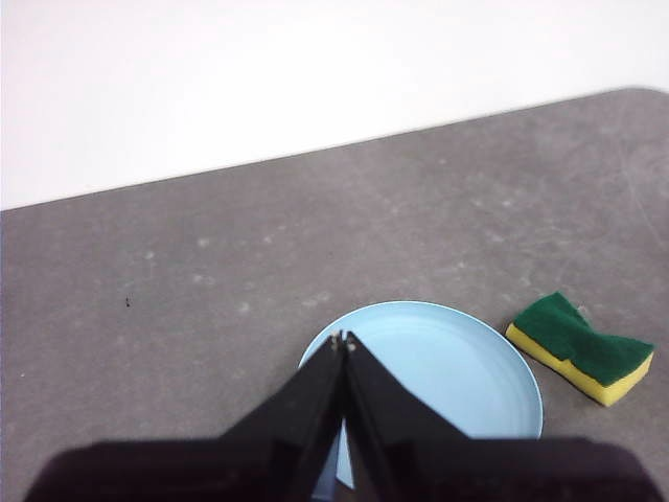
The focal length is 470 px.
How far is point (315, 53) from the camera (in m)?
0.74
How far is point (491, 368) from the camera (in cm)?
43.1
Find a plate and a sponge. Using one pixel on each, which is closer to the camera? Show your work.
Plate: pixel (444, 355), depth ≈ 44.9 cm
Sponge: pixel (604, 365), depth ≈ 40.3 cm
Compare the depths: 40.3 < 44.9
Closer to the camera: sponge
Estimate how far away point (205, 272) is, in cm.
56.9
